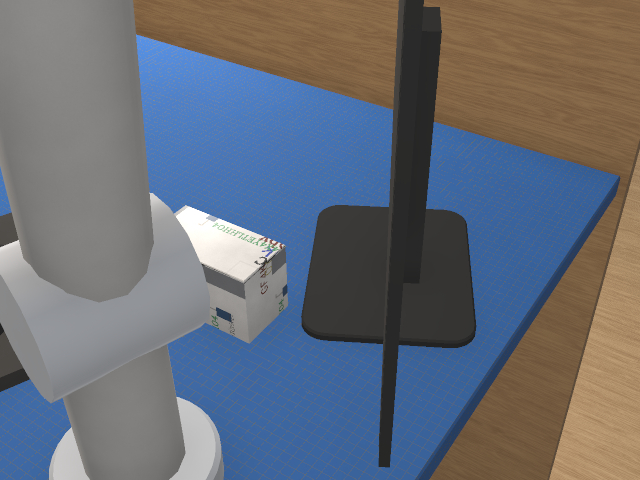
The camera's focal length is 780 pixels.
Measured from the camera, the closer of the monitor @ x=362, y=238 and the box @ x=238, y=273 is the box.
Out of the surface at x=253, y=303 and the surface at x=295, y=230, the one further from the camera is the surface at x=295, y=230.
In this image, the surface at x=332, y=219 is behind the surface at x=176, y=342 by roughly 0.143 meters.
